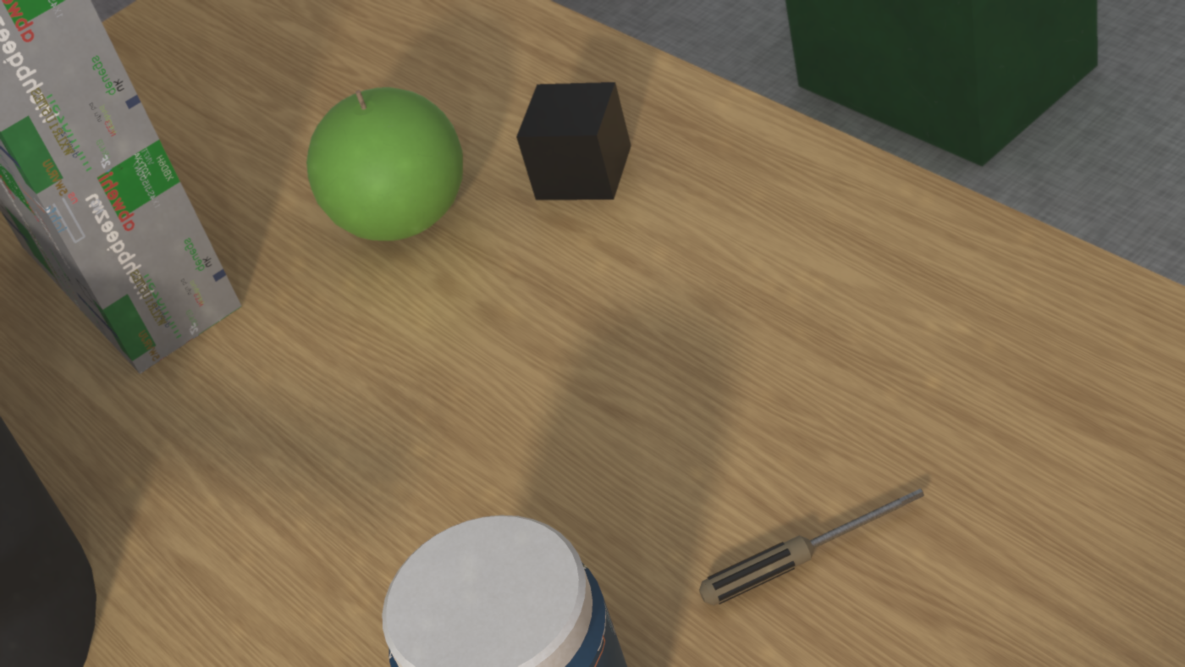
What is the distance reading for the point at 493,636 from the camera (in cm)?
56.7

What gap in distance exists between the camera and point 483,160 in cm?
91.4

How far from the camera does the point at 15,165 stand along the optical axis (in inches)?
30.20

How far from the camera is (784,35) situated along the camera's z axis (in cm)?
204.9

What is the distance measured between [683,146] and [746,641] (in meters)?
0.31

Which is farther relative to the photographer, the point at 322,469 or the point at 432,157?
the point at 432,157

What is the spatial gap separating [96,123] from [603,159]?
244mm

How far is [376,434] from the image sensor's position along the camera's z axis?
2.579ft

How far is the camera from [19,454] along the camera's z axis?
710mm

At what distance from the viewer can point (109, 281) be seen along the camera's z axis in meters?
0.81

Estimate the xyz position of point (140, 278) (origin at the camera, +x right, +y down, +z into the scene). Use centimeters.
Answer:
(-21.8, -2.7, 82.3)

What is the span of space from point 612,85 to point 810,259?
0.14 metres

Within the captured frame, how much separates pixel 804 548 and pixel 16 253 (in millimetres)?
499

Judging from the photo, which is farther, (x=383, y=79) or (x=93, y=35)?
(x=383, y=79)

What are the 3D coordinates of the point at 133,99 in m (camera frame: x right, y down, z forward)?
(-0.209, -0.106, 0.775)

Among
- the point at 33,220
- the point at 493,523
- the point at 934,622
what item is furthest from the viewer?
the point at 33,220

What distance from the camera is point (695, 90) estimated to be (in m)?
0.92
